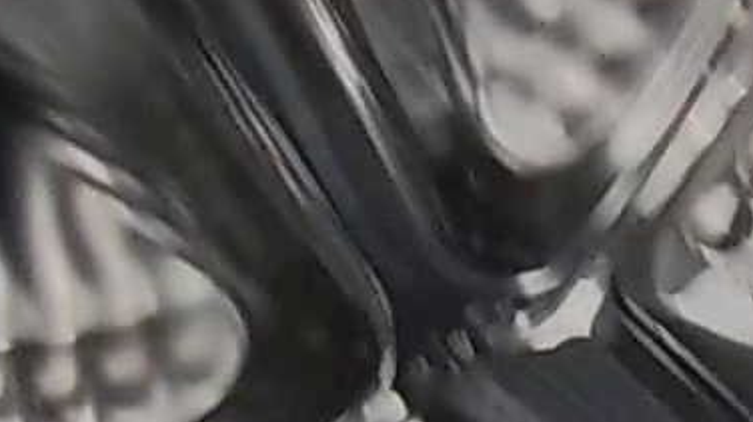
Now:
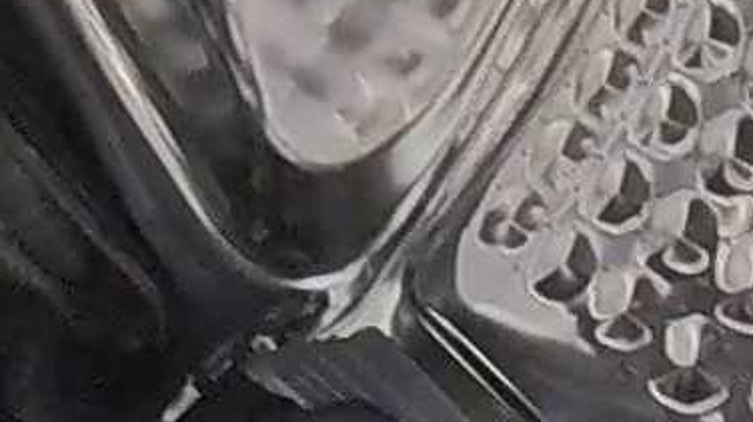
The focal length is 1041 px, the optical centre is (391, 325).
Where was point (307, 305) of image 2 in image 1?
[507, 305]
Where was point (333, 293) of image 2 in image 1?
[534, 294]
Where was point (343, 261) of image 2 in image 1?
[550, 262]
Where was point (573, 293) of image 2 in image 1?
out of view
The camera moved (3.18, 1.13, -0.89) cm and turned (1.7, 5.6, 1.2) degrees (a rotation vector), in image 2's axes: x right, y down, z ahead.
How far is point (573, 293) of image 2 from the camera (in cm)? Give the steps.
Same point in image 1: out of view, so can't triangulate
Depth ≈ 32.4 cm
